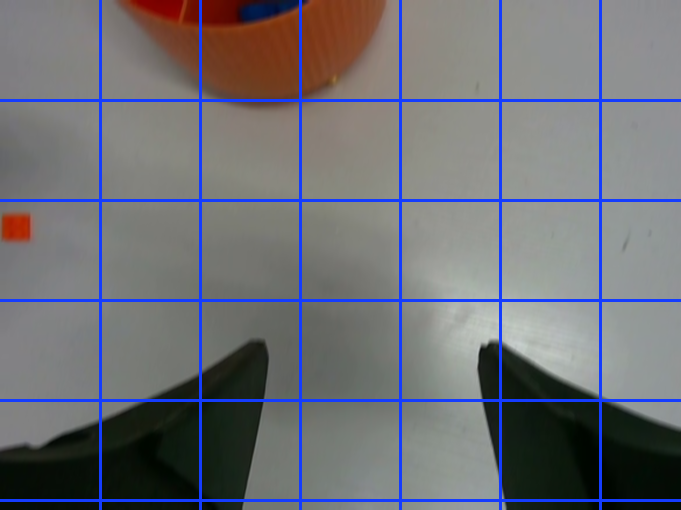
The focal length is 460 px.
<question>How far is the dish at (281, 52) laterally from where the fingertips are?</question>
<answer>Left: 1.7 in.</answer>
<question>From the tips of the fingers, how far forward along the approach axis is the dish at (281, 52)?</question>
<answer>5.6 in.</answer>
